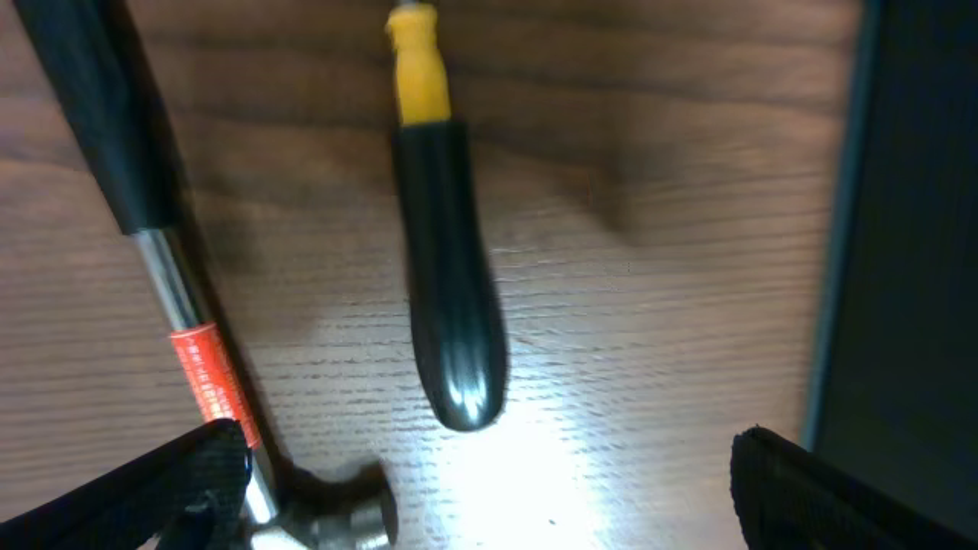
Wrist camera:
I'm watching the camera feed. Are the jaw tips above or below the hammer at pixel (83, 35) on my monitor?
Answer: Below.
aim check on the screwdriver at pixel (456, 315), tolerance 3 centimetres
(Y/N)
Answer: Y.
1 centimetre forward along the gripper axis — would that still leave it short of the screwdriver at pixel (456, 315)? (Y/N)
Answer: Y.
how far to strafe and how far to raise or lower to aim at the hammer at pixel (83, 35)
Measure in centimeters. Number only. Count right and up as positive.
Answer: -8.5, +7.2
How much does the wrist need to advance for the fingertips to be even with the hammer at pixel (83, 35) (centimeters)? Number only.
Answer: 4.3
